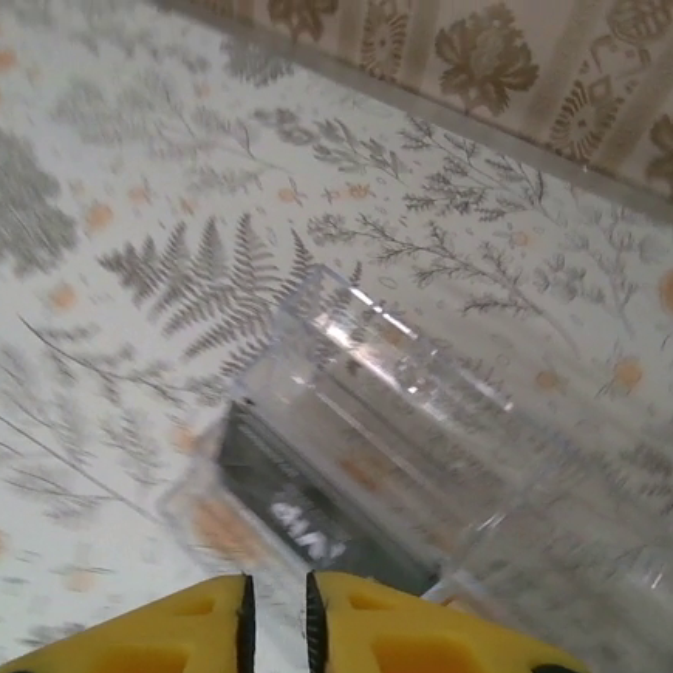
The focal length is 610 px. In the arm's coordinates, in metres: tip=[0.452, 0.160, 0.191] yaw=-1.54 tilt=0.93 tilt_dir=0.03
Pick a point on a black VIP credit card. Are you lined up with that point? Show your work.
Black VIP credit card: at (279, 486)
Where the gripper would land if lowered vertically: (281, 660)
Gap right in the picture: about 0.001 m
Gap up in the picture: about 0.054 m
Picture right, in the arm's axes = (cos(yaw), sin(yaw)) = (cos(-1.54), sin(-1.54)) = (0.031, -1.000)
Picture up, in the arm's axes = (-sin(yaw), cos(yaw)) = (1.000, 0.031)
Move = gap right * picture right + gap up * picture up = 0.001 * (0.031, -1.000) + 0.054 * (1.000, 0.031) = (0.054, 0.001) m
Goal = tip + move = (0.452, 0.160) + (0.054, 0.001) = (0.506, 0.161) m
Length of the move = sqrt(0.054^2 + 0.001^2) = 0.054 m
Lined up (within 0.02 m)? 0.054 >= 0.02, so no
